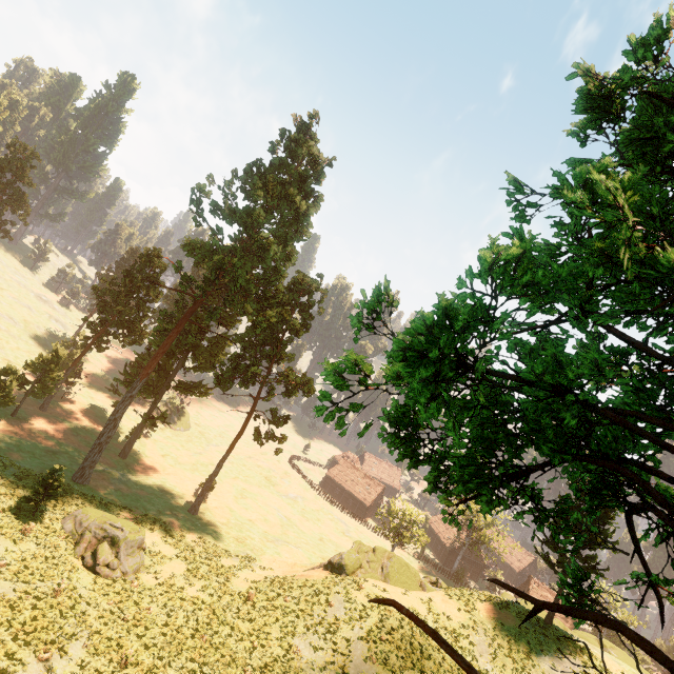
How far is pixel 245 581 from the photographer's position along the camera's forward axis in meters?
26.9

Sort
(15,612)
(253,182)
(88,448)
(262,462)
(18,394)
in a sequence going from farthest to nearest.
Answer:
1. (262,462)
2. (18,394)
3. (88,448)
4. (253,182)
5. (15,612)

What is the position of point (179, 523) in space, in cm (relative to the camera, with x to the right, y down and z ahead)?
(-1556, 1848, 3331)

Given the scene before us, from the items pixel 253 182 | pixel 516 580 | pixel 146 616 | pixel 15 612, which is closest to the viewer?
pixel 15 612

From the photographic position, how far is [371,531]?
214 ft

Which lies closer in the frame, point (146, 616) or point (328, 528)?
point (146, 616)

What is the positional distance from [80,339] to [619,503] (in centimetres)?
6607

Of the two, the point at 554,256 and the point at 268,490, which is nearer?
the point at 554,256

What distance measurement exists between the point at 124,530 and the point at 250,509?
2775 centimetres

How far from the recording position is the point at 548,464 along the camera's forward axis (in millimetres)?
5359

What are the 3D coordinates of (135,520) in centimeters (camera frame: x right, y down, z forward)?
(-1773, 1615, 2962)

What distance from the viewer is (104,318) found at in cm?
4034

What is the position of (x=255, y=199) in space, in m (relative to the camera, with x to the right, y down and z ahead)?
(-7.70, -12.97, 31.80)

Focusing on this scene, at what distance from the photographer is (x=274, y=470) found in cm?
6706

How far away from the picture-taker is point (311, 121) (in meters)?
34.0

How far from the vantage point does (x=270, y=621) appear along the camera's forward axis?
21594 mm

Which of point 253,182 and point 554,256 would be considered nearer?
point 554,256

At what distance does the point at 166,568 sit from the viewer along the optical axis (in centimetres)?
2503

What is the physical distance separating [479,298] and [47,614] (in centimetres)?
2369

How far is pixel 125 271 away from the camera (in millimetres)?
42719

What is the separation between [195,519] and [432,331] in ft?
136

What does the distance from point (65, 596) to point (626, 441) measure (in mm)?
25517

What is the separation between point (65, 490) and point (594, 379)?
123 feet
